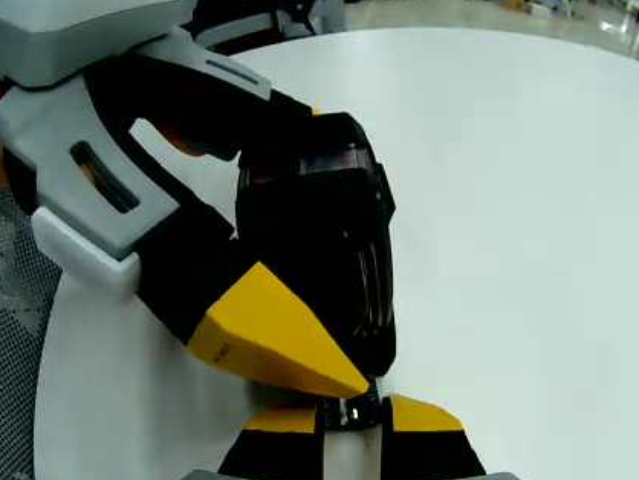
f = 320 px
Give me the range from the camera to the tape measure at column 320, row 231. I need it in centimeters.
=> About 9.1 cm
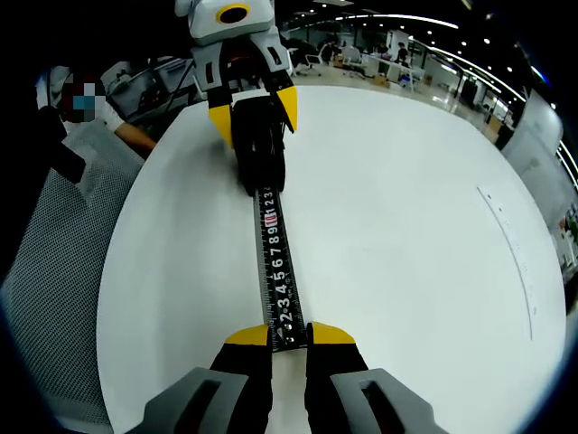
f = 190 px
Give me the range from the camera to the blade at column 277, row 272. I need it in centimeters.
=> About 13.1 cm
